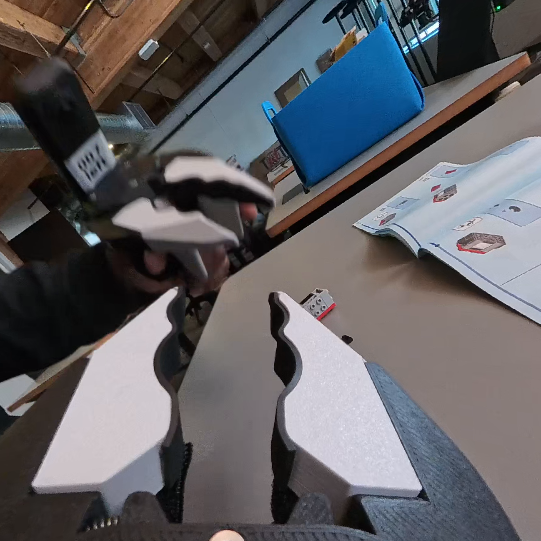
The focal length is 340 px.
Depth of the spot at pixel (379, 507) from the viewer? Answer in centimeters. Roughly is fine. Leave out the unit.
6
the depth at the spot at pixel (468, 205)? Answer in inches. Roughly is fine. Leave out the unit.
12
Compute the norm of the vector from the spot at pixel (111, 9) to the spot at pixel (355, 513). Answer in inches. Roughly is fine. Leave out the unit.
209
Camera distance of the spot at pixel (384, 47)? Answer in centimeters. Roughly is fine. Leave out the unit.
112
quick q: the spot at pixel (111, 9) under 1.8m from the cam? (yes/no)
no
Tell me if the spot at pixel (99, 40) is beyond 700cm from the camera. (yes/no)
no
